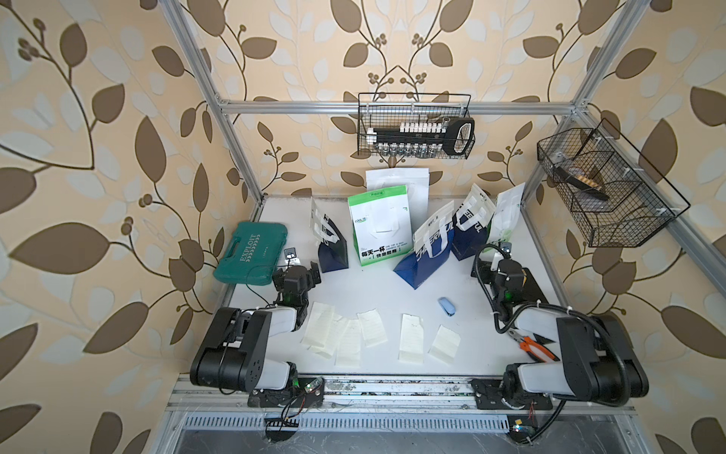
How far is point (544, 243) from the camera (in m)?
1.124
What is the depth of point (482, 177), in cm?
118.7
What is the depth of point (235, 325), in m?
0.509
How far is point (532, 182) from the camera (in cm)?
116.9
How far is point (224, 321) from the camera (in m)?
0.479
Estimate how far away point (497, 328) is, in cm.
66.5
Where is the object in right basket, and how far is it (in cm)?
(578, 178), 76.0 cm
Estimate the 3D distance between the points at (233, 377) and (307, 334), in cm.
44.8
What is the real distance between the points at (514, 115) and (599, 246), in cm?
51.2
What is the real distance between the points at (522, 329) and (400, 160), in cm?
73.6
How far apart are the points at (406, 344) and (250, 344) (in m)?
0.515
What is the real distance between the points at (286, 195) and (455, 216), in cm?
74.4
